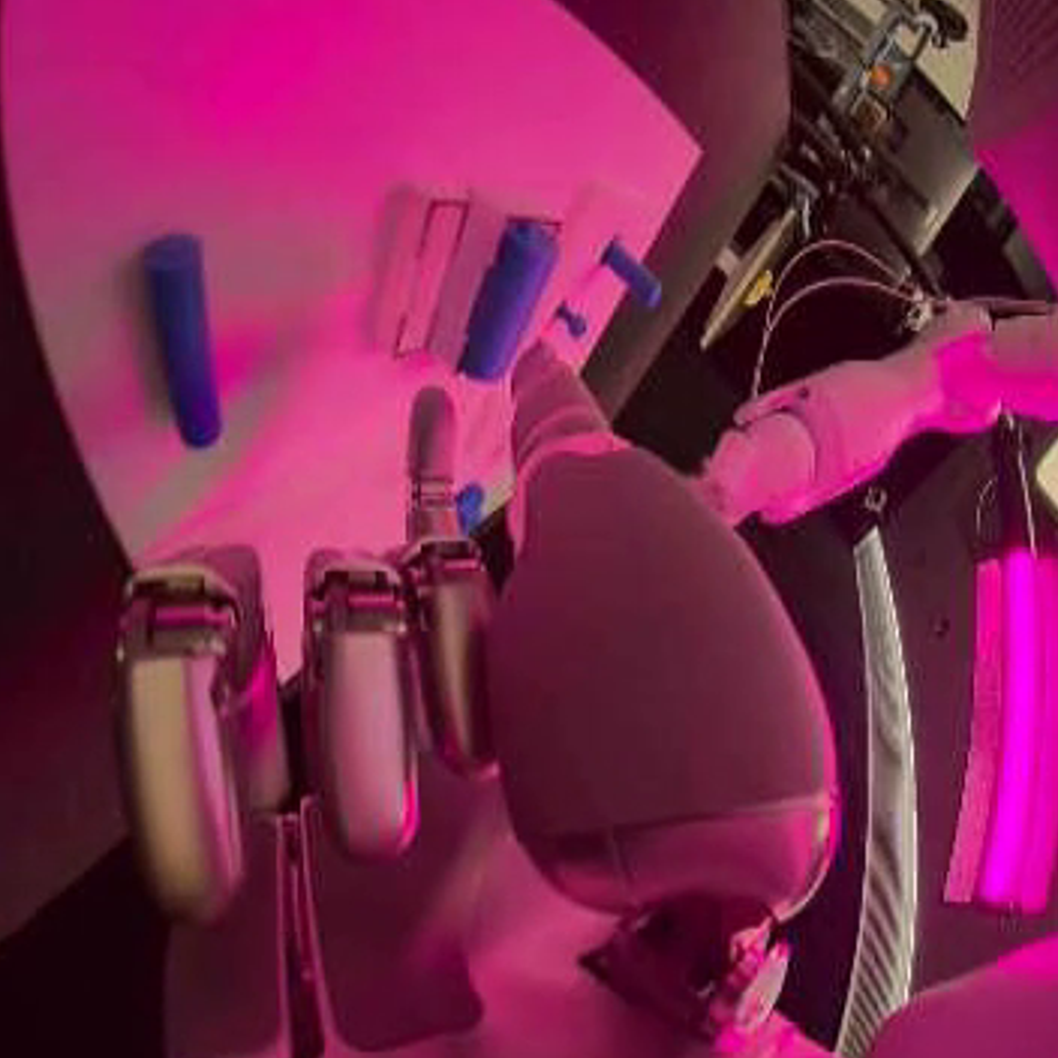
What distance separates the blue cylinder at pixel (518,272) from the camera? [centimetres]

14.6 cm.

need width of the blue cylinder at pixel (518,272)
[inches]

0.9 in.

